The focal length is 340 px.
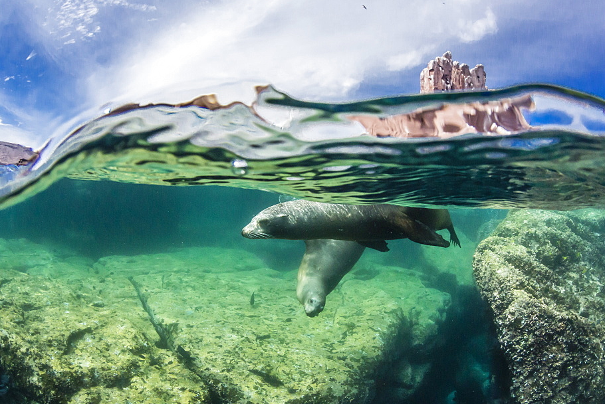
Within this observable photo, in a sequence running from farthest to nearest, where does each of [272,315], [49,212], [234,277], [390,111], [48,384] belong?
[49,212] > [234,277] > [272,315] > [48,384] > [390,111]

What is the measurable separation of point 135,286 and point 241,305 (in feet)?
14.0

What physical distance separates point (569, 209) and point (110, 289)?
1496 centimetres

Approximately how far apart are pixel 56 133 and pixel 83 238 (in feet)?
61.2

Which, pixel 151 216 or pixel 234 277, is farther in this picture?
pixel 151 216

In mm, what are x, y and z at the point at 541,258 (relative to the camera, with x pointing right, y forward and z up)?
(6842, 9527, -1621)

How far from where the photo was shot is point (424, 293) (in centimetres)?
1244

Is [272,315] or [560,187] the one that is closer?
[560,187]

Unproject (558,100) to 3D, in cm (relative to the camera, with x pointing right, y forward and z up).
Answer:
(290, 373, 115)

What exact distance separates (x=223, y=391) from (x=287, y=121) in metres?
5.19

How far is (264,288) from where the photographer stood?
13.1m

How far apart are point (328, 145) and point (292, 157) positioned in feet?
2.25

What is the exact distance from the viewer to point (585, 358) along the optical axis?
737 centimetres

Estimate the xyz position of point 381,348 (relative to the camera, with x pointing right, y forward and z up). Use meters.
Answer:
(1.92, 8.18, -3.53)

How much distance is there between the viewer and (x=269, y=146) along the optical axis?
15.8 ft

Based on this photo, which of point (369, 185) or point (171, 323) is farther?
point (171, 323)

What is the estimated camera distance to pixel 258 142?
4689 mm

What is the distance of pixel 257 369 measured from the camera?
6.91 meters

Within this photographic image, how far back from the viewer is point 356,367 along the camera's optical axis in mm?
7332

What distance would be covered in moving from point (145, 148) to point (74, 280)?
982cm

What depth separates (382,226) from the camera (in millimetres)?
4586

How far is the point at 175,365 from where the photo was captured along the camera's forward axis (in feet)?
22.5

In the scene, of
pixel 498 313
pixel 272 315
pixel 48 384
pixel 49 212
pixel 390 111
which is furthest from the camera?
pixel 49 212
